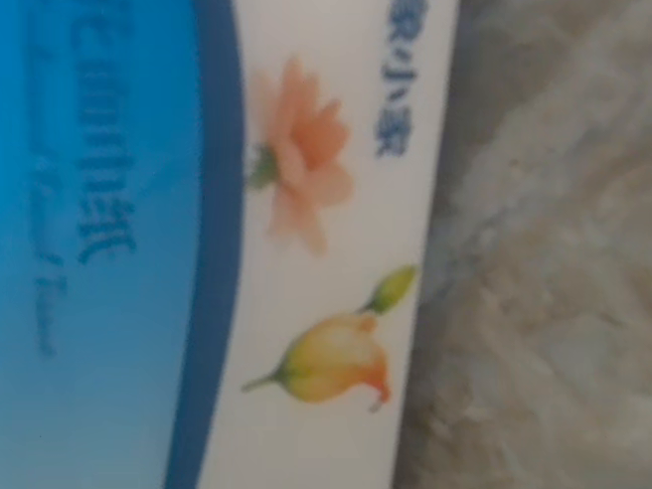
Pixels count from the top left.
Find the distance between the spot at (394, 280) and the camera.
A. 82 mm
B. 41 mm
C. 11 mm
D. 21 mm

A.

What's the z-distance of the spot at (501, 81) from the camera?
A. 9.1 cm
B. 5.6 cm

A.

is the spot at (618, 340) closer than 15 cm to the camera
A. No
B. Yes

B.

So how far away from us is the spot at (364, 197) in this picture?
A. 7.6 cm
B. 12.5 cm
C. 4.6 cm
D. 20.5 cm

A.

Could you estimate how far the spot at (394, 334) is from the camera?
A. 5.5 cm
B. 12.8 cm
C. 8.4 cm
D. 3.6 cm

C.

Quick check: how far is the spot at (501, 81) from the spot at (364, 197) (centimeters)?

2.5 cm.

